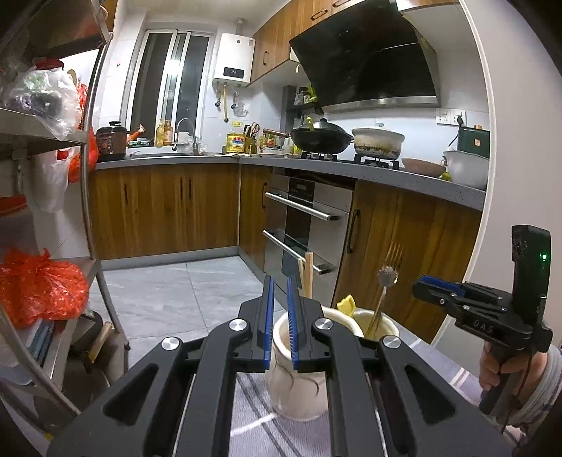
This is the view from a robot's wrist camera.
distant one of the spot at (136, 249), the spot at (411, 376)	the spot at (136, 249)
the spot at (171, 189) depth from viewpoint	132 centimeters
the spot at (294, 65) camera range	125 centimeters
Euclidean the spot at (205, 192)–the spot at (411, 376)	155 centimeters
closer: the spot at (372, 234) or the spot at (205, 192)	the spot at (372, 234)
the spot at (250, 219) range from camera	144 centimeters
point-to-point distance the spot at (136, 249)–the spot at (250, 219)	87 centimeters
